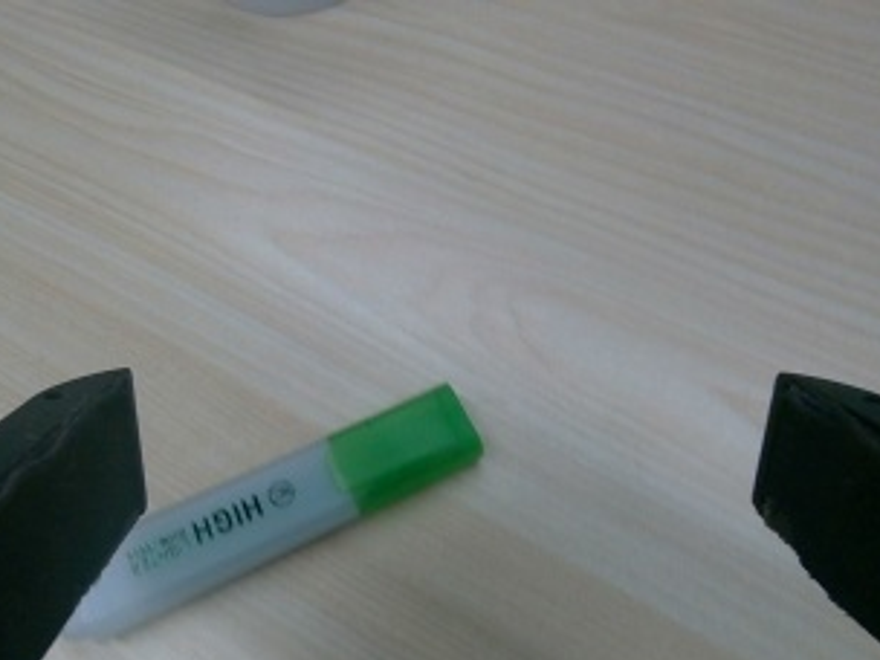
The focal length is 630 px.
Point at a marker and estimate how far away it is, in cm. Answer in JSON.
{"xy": [198, 542], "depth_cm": 16.4}
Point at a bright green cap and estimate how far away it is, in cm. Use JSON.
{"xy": [406, 447], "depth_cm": 17.6}
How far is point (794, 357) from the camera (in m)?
0.198
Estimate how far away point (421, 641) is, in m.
0.165
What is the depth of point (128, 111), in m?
0.261
